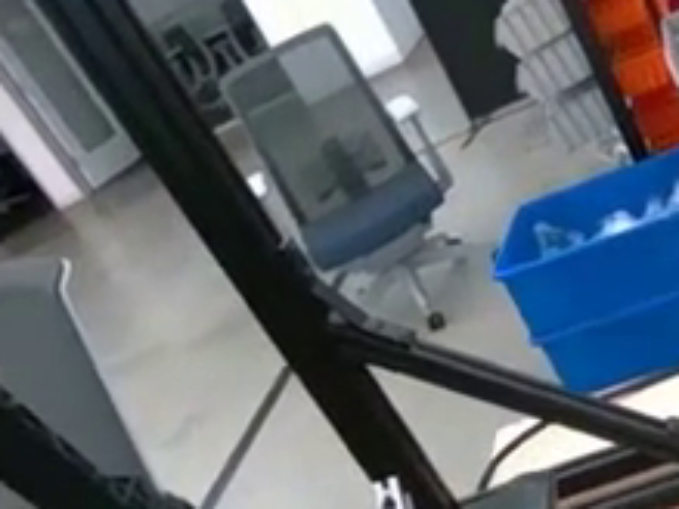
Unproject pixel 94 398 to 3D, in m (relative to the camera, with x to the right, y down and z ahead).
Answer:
(-0.262, 0.164, 1.208)

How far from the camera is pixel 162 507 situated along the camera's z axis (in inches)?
34.15

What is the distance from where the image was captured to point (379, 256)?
3825 mm

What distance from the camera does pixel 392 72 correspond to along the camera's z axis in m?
5.497

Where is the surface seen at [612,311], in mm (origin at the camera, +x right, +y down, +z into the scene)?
(685, 142, 2460)

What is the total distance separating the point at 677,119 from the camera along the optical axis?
279.9 centimetres

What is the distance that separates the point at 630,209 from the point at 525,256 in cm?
33.3

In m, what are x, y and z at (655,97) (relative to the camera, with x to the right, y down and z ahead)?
(0.907, -0.460, 2.812)

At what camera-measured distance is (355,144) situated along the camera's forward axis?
3802 mm

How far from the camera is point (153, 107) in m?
0.653

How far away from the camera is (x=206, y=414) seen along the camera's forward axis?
3.808 m

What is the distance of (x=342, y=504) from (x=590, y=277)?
38.22 inches

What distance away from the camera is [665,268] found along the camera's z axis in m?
2.376

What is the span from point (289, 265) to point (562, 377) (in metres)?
1.998

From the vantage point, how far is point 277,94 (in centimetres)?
381.5

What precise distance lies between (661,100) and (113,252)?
358.5 centimetres

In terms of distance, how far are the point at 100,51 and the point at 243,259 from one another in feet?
0.483
